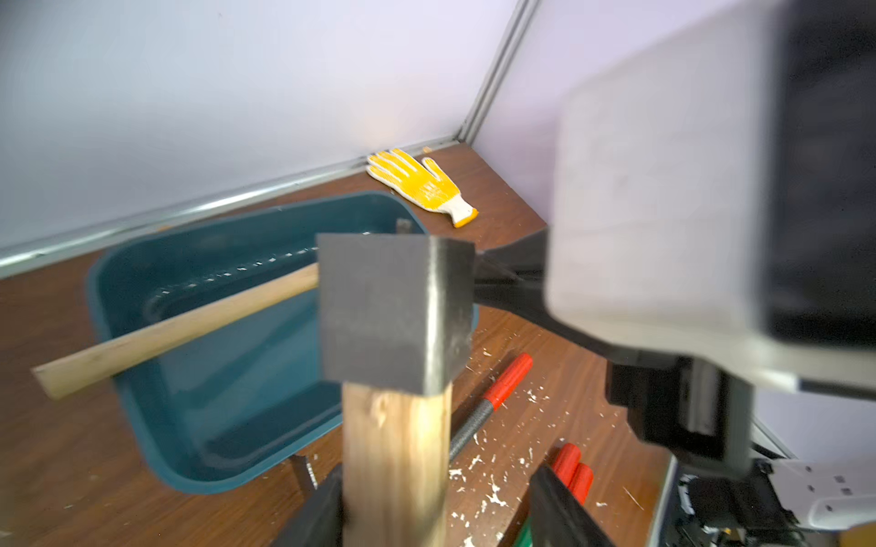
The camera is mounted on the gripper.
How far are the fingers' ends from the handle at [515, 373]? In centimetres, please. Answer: 37.0 cm
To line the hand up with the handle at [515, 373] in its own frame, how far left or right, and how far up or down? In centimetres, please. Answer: 11.2 cm to the right / 20.4 cm down
